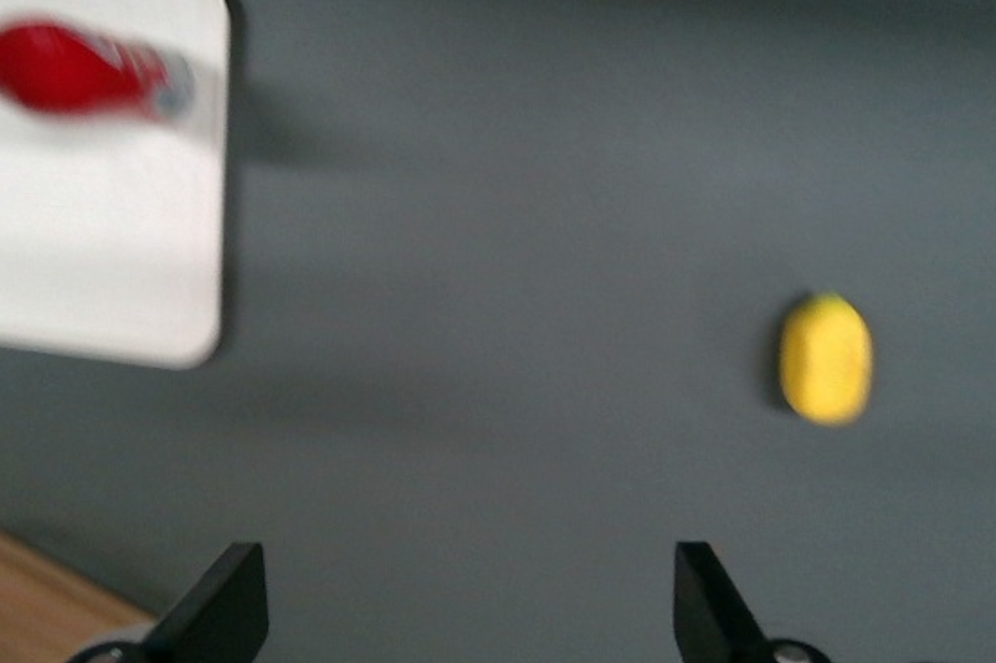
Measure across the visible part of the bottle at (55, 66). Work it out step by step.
True size ≈ 4.3 cm
Edge pixels: (47, 112), (63, 24)
Size in pixels = √((63 - 47)² + (112 - 24)²) = 89 px
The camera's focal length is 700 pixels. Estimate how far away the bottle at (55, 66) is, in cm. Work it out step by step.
Distance = focal length × true size / size in pixels = 700 × 4.3 / 89 = 33.8 cm
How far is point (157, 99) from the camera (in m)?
0.44
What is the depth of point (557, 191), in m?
0.46
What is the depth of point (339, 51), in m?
0.44
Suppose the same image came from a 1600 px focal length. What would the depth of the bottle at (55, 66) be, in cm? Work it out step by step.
Distance = focal length × true size / size in pixels = 1600 × 4.3 / 89 = 77.3 cm
